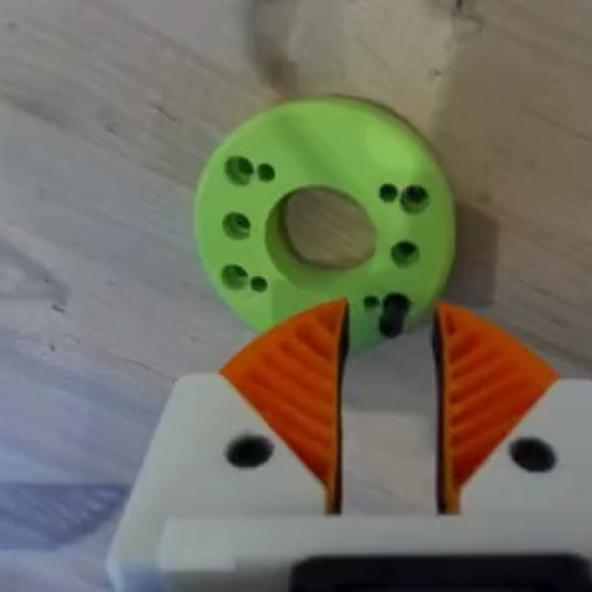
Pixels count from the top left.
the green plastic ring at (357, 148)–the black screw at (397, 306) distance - 0.06m.
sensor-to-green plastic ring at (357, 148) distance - 0.19m.
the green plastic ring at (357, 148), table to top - 0.02m.
